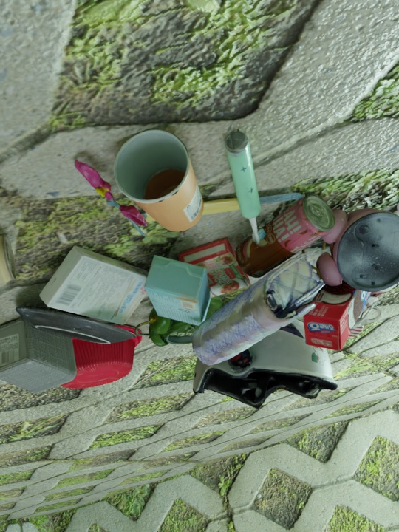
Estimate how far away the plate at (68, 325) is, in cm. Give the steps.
Opposite edges: (16, 310), (135, 338)
Physical size across the view ≈ 17.9 cm
Size in the image = √((135 - 16)² + (338 - 310)²) = 122 px
Focal length ≈ 680 px
Depth = focal length · physical size / size in the image = 680 · 17.9 / 122 = 99.8 cm
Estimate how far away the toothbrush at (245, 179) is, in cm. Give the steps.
Opposite edges: (233, 129), (257, 242)
Physical size across the view ≈ 13.8 cm
Size in the image = √((257 - 233)² + (242 - 129)²) = 116 px
Depth = focal length · physical size / size in the image = 680 · 13.8 / 116 = 80.9 cm
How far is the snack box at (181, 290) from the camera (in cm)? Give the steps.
Opposite edges: (145, 283), (210, 299)
Physical size across the view ≈ 9.7 cm
Size in the image = √((210 - 145)² + (299 - 283)²) = 67 px
Depth = focal length · physical size / size in the image = 680 · 9.7 / 67 = 98.4 cm
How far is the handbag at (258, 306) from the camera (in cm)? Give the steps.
Opposite edges: (192, 345), (323, 252)
Physical size across the view ≈ 22.7 cm
Size in the image = √((323 - 192)² + (345 - 252)²) = 161 px
Depth = focal length · physical size / size in the image = 680 · 22.7 / 161 = 95.9 cm
